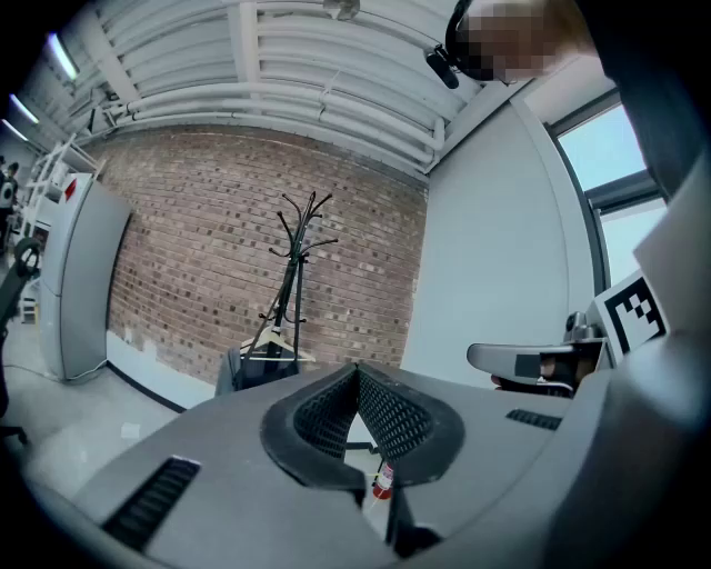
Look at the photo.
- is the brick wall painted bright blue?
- No, it's brownish-red brick.
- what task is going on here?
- It's not clear, but someone seems to be holding or handling the gripper, with no object clearly grasped.
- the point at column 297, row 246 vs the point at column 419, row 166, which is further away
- The point at column 419, row 166 is farther.
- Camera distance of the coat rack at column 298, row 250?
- 2.8 feet.
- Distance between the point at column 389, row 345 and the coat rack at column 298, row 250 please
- 3.2 feet or so.
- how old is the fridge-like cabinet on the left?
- Can't tell its age from the photo.
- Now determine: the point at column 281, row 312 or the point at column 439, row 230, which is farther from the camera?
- It would be the point at column 439, row 230.
